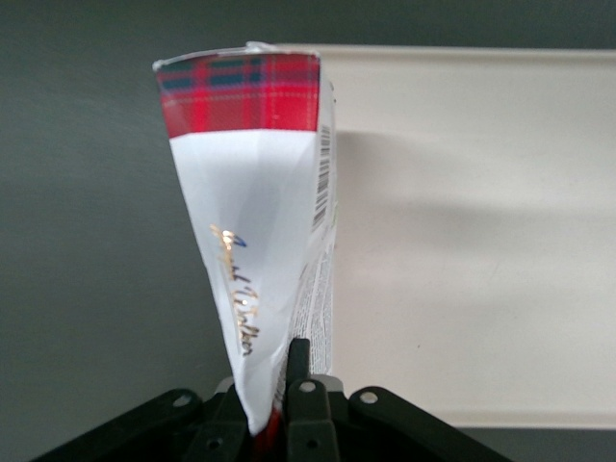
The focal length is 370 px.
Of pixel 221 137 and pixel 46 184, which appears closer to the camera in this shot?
pixel 221 137

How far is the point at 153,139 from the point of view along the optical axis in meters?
0.26

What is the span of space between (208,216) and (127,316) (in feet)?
0.74

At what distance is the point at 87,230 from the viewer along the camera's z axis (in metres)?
0.27

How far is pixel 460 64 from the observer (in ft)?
0.81

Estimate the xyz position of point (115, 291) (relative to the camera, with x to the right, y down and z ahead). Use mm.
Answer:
(-146, 41, 278)

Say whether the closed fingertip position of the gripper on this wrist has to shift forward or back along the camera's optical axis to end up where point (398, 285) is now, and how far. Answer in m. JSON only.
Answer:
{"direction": "forward", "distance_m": 0.111}

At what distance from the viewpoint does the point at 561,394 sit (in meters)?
0.29

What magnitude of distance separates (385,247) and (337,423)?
0.579ft

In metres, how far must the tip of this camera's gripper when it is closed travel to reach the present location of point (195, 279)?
0.14

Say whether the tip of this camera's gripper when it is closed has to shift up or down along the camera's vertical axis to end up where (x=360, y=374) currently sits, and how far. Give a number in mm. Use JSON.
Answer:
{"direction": "down", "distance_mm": 55}

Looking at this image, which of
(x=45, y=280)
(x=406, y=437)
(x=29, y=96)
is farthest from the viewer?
(x=45, y=280)

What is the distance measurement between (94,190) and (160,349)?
0.421ft

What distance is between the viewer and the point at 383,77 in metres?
0.25

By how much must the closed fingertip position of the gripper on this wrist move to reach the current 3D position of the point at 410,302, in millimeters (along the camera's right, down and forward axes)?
(86, -3, 114)

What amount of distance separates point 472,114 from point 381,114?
0.203 feet

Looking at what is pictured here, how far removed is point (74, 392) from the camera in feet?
0.96

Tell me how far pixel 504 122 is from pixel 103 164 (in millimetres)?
280

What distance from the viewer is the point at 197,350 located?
287 mm

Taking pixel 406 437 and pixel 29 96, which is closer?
pixel 406 437

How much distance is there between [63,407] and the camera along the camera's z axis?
0.30m

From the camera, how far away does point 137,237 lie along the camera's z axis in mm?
270

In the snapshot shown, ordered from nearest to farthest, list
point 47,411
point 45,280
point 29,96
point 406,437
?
point 406,437 < point 29,96 < point 45,280 < point 47,411

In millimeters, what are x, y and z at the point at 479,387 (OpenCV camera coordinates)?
(132, 118, 290)

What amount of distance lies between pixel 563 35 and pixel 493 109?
63mm

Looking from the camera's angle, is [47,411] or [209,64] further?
[47,411]

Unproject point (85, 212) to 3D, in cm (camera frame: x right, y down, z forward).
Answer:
(-16.2, -1.7, 26.7)
